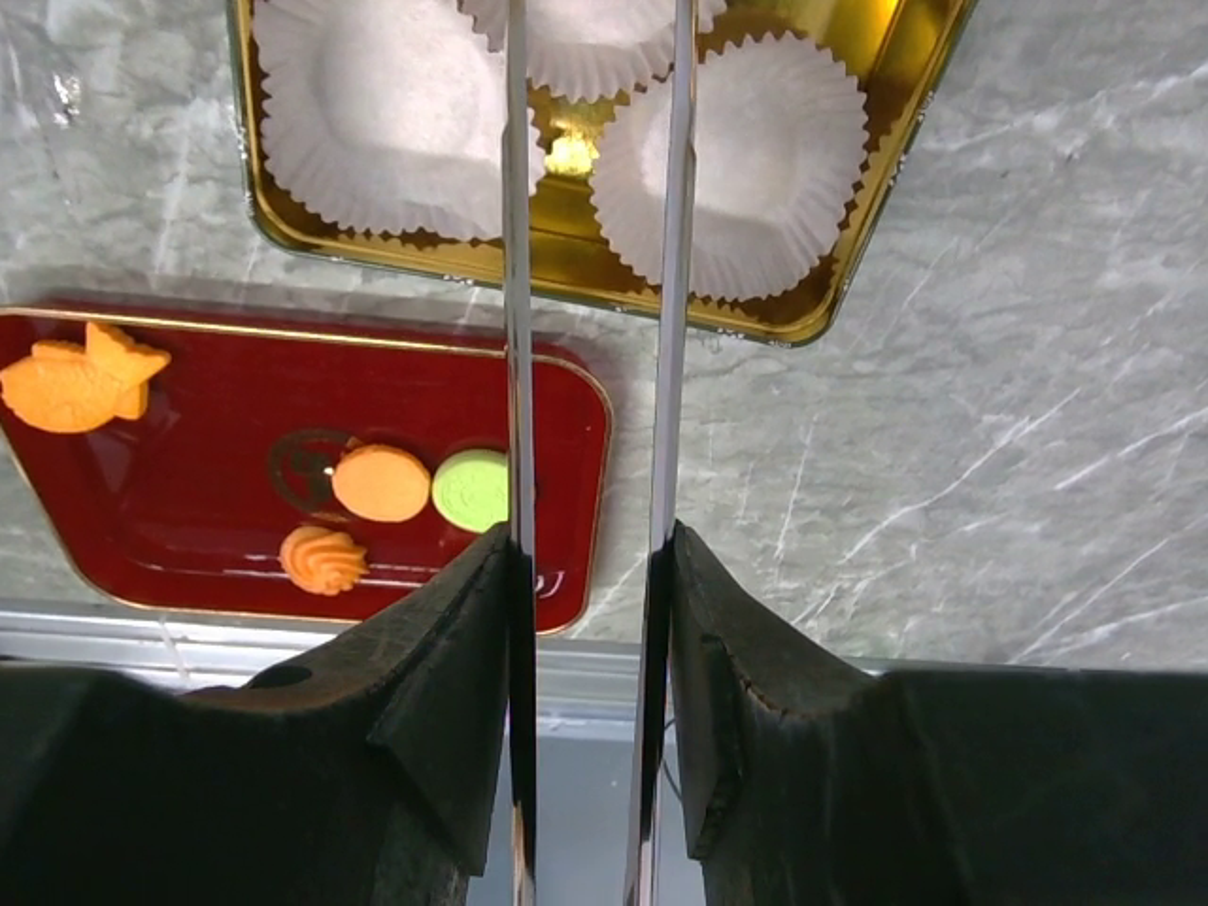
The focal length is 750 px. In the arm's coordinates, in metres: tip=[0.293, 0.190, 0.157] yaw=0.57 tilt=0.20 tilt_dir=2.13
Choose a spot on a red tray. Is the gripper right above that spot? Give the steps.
Red tray: pixel (174, 504)
Spot straight below the gripper: (602, 317)
Gap right in the image ≈ -0.202 m
Gap up in the image ≈ -0.125 m
Image right, in the arm's axes = (cos(yaw), sin(yaw)) = (cos(0.57), sin(0.57)) = (0.842, 0.540)
Image up, in the arm's axes = (-sin(yaw), cos(yaw)) = (-0.540, 0.842)
Move = gap right × image right + gap up × image up = -0.202 × (0.842, 0.540) + (-0.125) × (-0.540, 0.842) = (-0.103, -0.214) m
Target = tip + move = (0.293, 0.190) + (-0.103, -0.214) = (0.190, -0.024) m
Length of the move = √((-0.103)² + (-0.214)²) = 0.237 m
Lined up (within 0.02 m)? 0.237 ≥ 0.02, so no
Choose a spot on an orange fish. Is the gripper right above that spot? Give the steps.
Orange fish: pixel (65, 387)
Spot straight below the gripper: (602, 317)
Gap right in the image ≈ -0.206 m
Gap up in the image ≈ -0.047 m
Image right, in the arm's axes = (cos(yaw), sin(yaw)) = (cos(0.57), sin(0.57)) = (0.842, 0.540)
Image up, in the arm's axes = (-sin(yaw), cos(yaw)) = (-0.540, 0.842)
Move = gap right × image right + gap up × image up = -0.206 × (0.842, 0.540) + (-0.047) × (-0.540, 0.842) = (-0.148, -0.151) m
Target = tip + move = (0.293, 0.190) + (-0.148, -0.151) = (0.145, 0.039) m
Length of the move = √((-0.148)² + (-0.151)²) = 0.211 m
Lined up (within 0.02 m)? 0.211 ≥ 0.02, so no
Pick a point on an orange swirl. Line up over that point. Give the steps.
Orange swirl: pixel (321, 561)
Spot straight below the gripper: (602, 317)
Gap right in the image ≈ -0.136 m
Gap up in the image ≈ -0.151 m
Image right, in the arm's axes = (cos(yaw), sin(yaw)) = (cos(0.57), sin(0.57)) = (0.842, 0.540)
Image up, in the arm's axes = (-sin(yaw), cos(yaw)) = (-0.540, 0.842)
Move = gap right × image right + gap up × image up = -0.136 × (0.842, 0.540) + (-0.151) × (-0.540, 0.842) = (-0.033, -0.201) m
Target = tip + move = (0.293, 0.190) + (-0.033, -0.201) = (0.260, -0.011) m
Length of the move = √((-0.033)² + (-0.201)²) = 0.204 m
Lined up before moving (within 0.02 m)? 0.204 ≥ 0.02, so no
